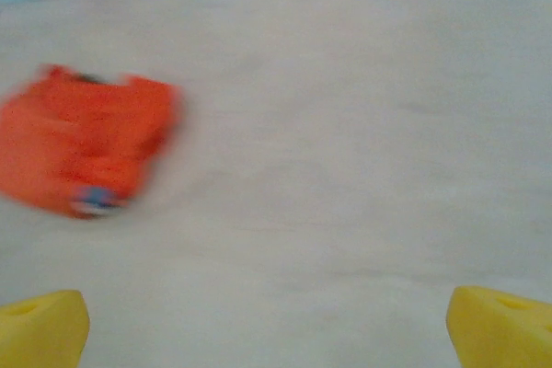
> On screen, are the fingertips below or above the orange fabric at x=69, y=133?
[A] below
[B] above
A
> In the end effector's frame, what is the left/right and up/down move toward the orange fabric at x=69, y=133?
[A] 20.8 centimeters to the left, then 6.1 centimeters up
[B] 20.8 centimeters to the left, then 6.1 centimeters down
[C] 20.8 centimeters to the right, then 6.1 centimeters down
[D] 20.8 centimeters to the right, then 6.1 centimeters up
B
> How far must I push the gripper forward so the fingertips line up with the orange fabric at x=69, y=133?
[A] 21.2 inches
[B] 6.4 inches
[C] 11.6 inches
C
